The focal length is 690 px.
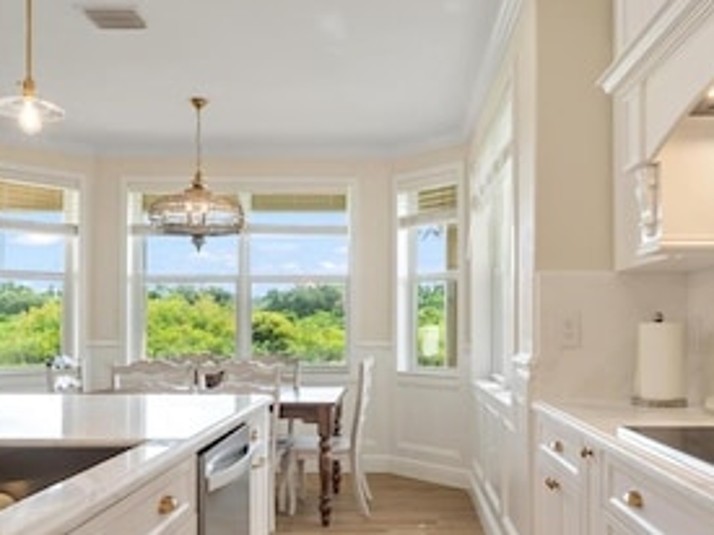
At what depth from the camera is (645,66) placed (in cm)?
198

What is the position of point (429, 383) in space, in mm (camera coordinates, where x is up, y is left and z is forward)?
(-930, -590, 5404)

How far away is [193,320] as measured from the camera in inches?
241

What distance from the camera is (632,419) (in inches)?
79.3

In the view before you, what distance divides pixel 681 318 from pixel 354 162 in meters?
3.82

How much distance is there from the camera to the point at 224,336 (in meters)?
6.10

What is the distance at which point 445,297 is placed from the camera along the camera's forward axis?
541cm

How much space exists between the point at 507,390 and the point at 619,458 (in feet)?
5.91

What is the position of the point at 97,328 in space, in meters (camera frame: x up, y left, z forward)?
(-0.55, 2.20, 6.07)

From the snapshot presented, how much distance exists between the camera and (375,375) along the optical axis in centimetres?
582

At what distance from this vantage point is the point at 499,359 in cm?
397

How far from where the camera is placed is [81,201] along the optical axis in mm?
6095

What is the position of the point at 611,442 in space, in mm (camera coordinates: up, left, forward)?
(-444, -643, 1677)

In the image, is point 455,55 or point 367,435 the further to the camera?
point 367,435

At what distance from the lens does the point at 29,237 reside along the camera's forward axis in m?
5.89

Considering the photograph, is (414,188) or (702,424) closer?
(702,424)

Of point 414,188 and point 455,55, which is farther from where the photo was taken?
point 414,188

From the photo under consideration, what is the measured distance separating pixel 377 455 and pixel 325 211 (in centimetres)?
214

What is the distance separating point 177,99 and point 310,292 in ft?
6.37

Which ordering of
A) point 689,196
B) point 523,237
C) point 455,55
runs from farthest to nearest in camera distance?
1. point 455,55
2. point 523,237
3. point 689,196

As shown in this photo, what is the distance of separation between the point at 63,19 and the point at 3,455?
8.92 ft

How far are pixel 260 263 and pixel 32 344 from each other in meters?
1.96

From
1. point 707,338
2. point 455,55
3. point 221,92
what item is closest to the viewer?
point 707,338
